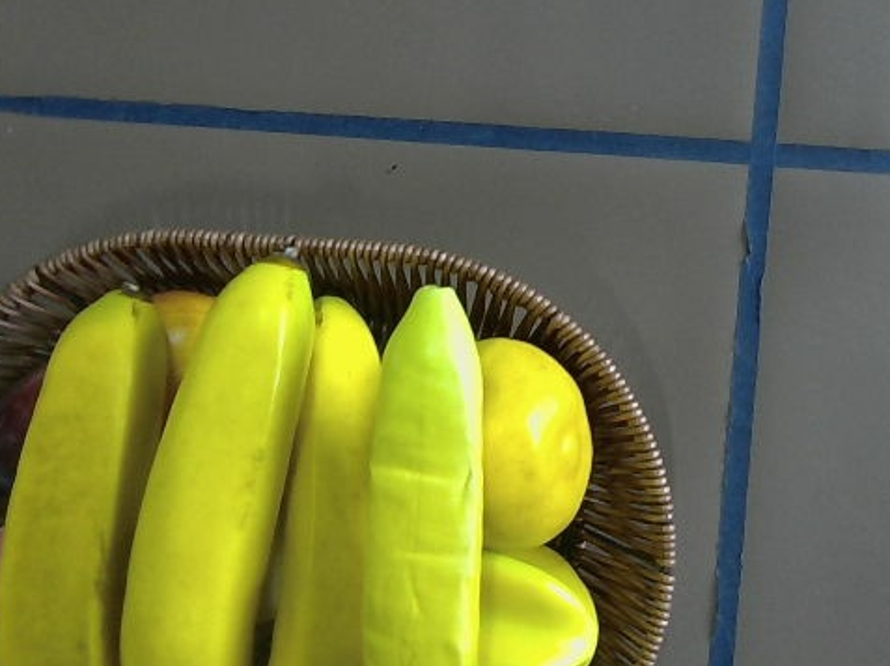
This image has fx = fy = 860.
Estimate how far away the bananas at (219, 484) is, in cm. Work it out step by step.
True size ≈ 4.1 cm
Edges: (151, 471), (281, 496)
Apparent size = sqrt((281 - 151)^2 + (496 - 471)^2) = 132 px
Distance from the camera = focal length * true size / apparent size = 860 * 4.1 / 132 = 26.7 cm
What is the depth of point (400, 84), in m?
0.382
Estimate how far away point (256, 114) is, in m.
0.388
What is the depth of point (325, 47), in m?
0.385
